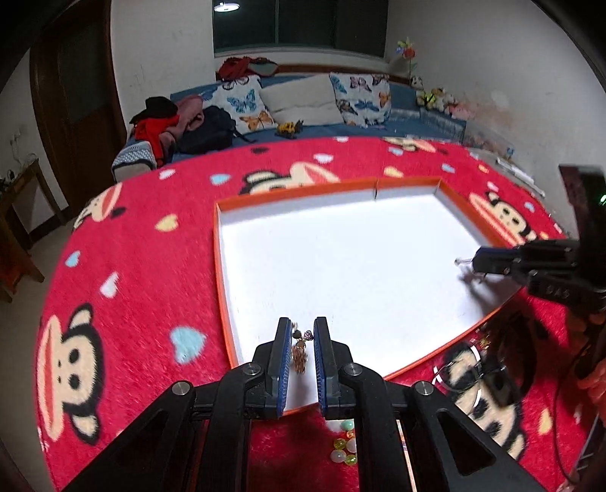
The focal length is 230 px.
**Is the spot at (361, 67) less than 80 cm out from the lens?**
No

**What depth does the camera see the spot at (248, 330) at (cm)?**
16.0

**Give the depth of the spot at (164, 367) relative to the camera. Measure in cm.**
13.9

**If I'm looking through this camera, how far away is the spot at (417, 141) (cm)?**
45.7

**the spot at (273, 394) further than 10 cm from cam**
No

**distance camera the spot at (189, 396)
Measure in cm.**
5.7

